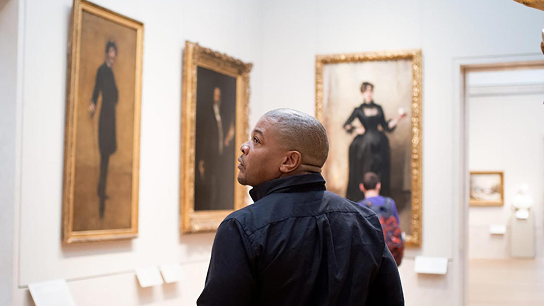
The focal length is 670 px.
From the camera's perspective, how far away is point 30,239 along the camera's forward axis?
23.6 ft

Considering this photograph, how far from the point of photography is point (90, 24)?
8074 mm

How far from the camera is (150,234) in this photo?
936 centimetres

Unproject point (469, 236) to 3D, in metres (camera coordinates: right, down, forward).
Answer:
(8.07, 3.42, 27.64)

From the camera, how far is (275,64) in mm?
12832

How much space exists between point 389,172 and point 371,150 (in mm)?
515

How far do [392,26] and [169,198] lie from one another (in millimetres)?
5213

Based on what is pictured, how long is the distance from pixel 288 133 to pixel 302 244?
528mm

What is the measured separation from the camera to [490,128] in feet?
90.1

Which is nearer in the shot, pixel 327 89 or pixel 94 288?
pixel 94 288

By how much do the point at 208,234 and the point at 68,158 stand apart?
357 centimetres

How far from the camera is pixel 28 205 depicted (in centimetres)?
719

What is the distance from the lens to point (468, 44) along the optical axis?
1173cm

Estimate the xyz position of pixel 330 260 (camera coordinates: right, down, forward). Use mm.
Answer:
(264, 484, 3027)

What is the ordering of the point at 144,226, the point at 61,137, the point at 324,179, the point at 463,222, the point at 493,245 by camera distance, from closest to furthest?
the point at 324,179, the point at 61,137, the point at 144,226, the point at 463,222, the point at 493,245

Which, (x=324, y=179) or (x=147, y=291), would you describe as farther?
(x=147, y=291)

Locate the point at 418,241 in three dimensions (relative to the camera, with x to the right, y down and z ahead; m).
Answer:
(2.52, 1.53, 11.62)

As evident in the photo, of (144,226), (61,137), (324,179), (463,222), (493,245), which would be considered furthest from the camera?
(493,245)

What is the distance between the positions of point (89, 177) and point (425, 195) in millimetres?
6109

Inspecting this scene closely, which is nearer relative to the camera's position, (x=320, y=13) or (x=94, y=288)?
(x=94, y=288)

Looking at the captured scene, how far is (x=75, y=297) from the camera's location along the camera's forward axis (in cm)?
785

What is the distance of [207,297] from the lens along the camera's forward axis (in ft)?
9.39

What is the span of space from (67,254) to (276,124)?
17.5ft
